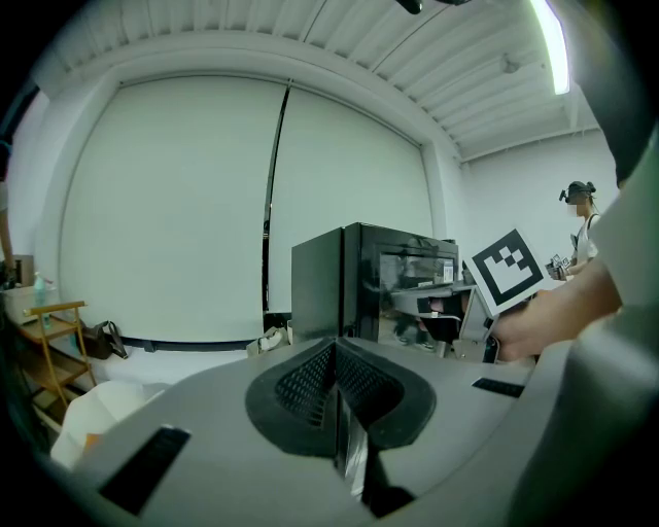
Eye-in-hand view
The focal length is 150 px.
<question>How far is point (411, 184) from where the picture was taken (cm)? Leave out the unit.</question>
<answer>148.0</answer>
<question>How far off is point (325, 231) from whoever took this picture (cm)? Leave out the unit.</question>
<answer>108.5</answer>
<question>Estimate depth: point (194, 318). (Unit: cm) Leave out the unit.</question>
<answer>70.4</answer>
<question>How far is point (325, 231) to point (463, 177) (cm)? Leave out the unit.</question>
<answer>260.7</answer>
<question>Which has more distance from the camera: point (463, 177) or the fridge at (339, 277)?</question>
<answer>point (463, 177)</answer>
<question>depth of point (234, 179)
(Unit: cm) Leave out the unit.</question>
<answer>78.0</answer>
